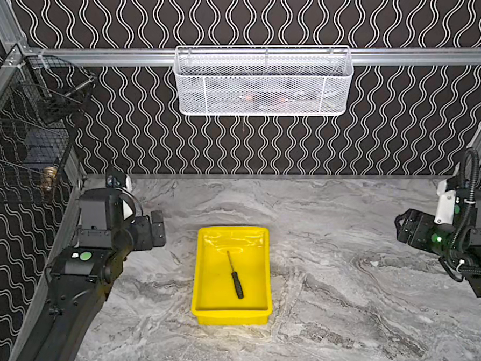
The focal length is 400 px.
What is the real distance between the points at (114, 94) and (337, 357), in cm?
85.7
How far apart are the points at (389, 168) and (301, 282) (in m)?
0.508
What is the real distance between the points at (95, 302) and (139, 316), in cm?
43.3
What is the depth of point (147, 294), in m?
0.983
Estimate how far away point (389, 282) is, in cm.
100.9
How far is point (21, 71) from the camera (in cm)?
90.2
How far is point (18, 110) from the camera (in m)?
0.955
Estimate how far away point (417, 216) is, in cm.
73.4
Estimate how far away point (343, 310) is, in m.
0.963
